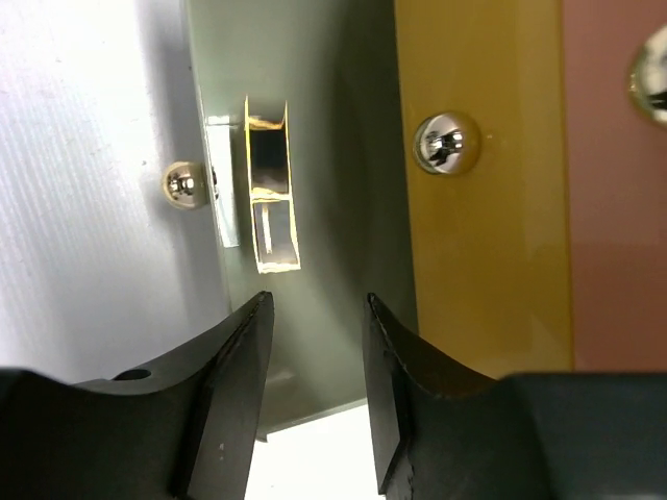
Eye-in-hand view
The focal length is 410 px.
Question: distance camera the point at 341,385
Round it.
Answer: Approx. 19 cm

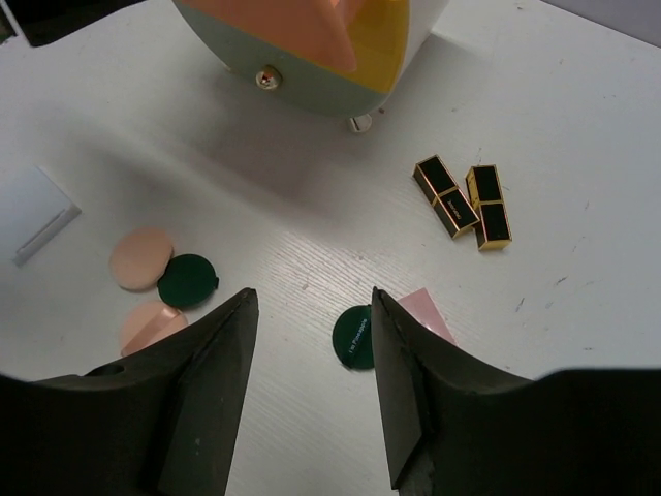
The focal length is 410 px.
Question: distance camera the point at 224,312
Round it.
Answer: Approx. 12 cm

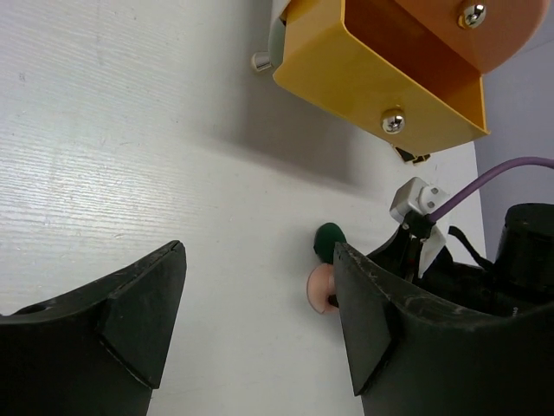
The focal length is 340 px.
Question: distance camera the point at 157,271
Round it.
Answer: Approx. 11 cm

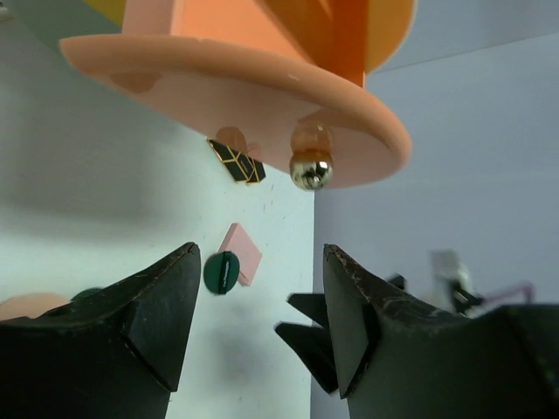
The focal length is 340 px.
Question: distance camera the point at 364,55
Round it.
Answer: Approx. 25 cm

